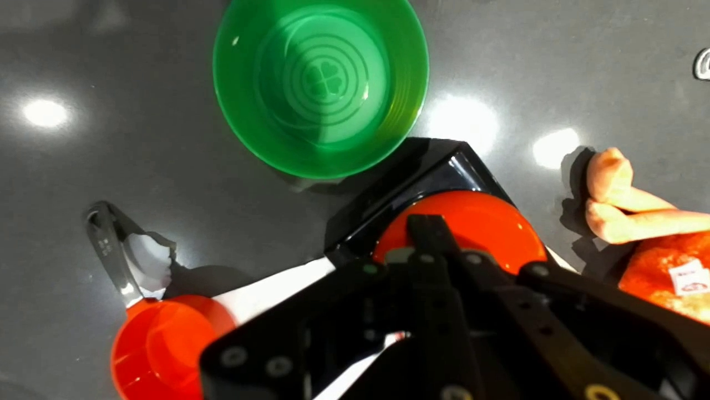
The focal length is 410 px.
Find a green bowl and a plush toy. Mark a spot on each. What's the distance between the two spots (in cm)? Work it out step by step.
Green bowl: pixel (321, 61), depth ~ 26.7 cm
Plush toy: pixel (629, 215), depth ~ 27.1 cm
Gap in the image plane ~ 22.8 cm
Depth gap = 27.1 - 26.7 = 0.4 cm
Distance = sqrt(gap in the image plane**2 + depth gap**2) = sqrt(22.8**2 + 0.4**2) = 22.8 cm
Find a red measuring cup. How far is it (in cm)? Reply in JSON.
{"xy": [171, 326], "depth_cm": 28.7}
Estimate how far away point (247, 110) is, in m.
0.250
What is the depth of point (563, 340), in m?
0.085
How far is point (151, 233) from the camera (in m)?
0.289
